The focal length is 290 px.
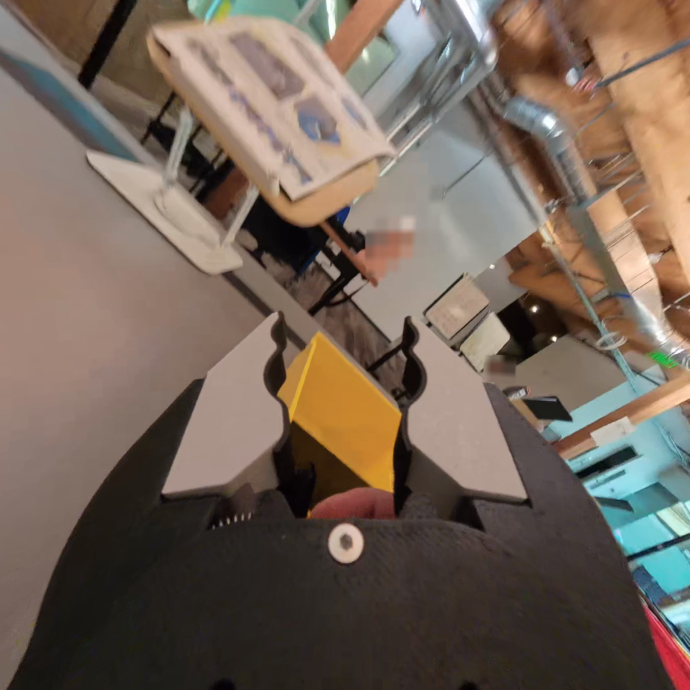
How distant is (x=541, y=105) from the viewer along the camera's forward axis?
2639 mm

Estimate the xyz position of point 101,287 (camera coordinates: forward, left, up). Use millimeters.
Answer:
(288, 242, 57)

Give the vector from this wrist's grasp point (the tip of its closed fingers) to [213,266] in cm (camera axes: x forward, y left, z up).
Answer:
(33.0, 21.9, 11.6)

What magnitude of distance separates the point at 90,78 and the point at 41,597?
210.5 centimetres

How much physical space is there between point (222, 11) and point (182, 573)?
5.917 meters

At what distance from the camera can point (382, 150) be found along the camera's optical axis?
556mm

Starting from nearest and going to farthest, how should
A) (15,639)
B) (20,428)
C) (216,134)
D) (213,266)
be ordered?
1. (15,639)
2. (20,428)
3. (216,134)
4. (213,266)

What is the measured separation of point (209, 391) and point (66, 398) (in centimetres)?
19.9

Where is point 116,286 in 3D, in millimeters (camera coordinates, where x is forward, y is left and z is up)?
(303, 239, 62)

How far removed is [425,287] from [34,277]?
16.131 ft

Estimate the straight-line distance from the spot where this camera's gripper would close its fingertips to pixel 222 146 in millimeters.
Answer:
418

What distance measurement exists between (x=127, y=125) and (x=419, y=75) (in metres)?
3.279

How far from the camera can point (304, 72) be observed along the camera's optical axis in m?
0.500

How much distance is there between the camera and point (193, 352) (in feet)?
1.085

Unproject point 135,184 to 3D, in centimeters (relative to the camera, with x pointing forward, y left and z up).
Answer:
(45.2, 32.7, 25.0)

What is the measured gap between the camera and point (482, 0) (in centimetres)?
220.3

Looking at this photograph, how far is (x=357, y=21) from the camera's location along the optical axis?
6.729ft

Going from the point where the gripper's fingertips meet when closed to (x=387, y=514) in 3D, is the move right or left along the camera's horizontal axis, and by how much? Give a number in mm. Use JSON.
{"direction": "right", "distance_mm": 19}

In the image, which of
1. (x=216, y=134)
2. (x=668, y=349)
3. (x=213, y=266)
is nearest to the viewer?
(x=216, y=134)

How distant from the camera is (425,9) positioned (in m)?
2.938

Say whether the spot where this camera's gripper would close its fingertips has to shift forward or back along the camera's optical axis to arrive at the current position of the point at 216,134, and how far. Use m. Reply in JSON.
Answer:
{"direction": "forward", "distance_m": 0.260}

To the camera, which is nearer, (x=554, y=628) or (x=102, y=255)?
(x=554, y=628)

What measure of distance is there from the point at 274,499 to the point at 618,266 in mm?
4181

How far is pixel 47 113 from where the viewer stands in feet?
1.312

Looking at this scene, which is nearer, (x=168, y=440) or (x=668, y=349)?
(x=168, y=440)

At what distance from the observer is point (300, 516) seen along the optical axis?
213 millimetres

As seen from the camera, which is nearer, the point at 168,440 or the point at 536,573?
the point at 536,573
